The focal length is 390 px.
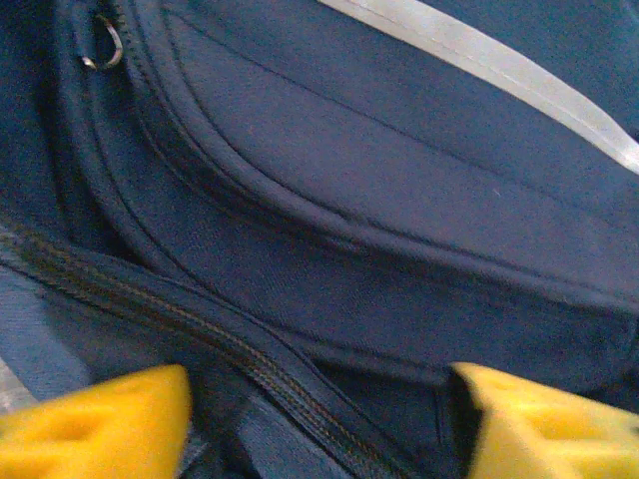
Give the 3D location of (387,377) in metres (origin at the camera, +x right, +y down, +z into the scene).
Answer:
(0.021, 0.039, 0.113)

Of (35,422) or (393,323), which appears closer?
(35,422)

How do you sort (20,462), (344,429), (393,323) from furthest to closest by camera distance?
(393,323), (344,429), (20,462)

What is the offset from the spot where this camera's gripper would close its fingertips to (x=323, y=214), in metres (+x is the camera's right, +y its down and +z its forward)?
(0.001, -0.041, 0.003)

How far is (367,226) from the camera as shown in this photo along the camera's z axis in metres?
0.100

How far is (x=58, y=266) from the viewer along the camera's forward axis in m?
0.079

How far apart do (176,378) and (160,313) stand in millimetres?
17

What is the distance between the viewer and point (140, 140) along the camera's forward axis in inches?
3.55

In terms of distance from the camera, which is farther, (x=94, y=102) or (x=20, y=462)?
(x=94, y=102)

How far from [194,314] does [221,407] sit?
0.023 metres

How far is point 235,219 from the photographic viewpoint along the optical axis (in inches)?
3.78

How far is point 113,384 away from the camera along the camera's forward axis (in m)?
0.081

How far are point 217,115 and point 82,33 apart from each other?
0.116 feet

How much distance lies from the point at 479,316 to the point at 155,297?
101 mm

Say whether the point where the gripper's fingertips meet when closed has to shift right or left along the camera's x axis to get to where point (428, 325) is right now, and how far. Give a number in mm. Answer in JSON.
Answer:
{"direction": "right", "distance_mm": 33}

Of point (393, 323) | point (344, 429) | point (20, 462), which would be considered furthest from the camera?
point (393, 323)

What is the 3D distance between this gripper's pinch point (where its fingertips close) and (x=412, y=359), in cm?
3.4

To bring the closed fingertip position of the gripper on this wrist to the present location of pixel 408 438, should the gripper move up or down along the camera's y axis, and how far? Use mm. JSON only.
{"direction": "down", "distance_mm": 26}

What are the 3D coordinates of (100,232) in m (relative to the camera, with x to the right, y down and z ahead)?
(-0.049, -0.002, 0.089)

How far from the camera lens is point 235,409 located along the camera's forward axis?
0.087 meters

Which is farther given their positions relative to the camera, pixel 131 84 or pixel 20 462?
pixel 131 84

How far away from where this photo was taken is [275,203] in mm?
92

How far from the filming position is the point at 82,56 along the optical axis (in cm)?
8.9

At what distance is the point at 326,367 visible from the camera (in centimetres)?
10.6

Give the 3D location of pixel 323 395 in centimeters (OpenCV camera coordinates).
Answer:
(0.2, 3.4, 8.5)

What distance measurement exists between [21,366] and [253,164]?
0.219 feet

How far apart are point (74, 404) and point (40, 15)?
86mm
